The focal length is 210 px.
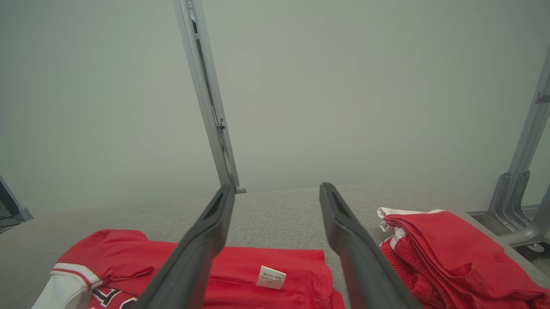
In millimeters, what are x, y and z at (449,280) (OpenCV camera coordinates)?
(166, 104, 193)

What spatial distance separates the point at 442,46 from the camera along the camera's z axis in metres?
0.572

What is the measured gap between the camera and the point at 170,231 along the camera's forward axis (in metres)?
0.389

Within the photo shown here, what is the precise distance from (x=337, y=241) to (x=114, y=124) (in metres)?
0.896

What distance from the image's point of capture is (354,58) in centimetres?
60.8

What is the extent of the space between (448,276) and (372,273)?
0.203 meters

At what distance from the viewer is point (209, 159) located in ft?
2.527

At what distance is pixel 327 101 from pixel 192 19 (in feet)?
1.516

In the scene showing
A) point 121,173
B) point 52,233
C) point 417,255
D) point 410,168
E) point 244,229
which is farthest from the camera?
point 121,173

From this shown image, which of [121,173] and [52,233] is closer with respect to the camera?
[52,233]

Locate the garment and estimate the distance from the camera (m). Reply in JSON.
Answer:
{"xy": [241, 266], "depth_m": 0.245}

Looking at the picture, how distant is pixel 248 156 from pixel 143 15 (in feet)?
1.697

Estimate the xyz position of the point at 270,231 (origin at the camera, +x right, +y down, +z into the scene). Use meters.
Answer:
(-0.006, 0.101, 0.355)

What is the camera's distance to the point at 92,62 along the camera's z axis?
0.654 m

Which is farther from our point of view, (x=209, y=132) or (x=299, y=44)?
(x=209, y=132)

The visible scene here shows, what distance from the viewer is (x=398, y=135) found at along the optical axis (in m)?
0.687

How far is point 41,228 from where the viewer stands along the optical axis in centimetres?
47.3

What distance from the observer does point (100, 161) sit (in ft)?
2.631
